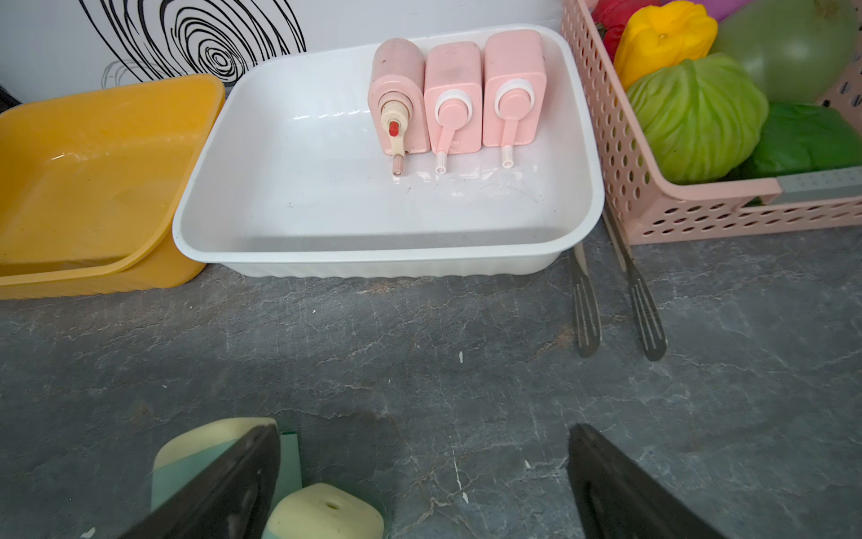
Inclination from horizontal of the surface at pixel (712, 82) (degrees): 7
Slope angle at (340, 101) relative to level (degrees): 74
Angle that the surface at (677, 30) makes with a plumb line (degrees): 83
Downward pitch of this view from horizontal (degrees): 64
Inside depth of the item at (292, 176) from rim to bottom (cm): 7.1
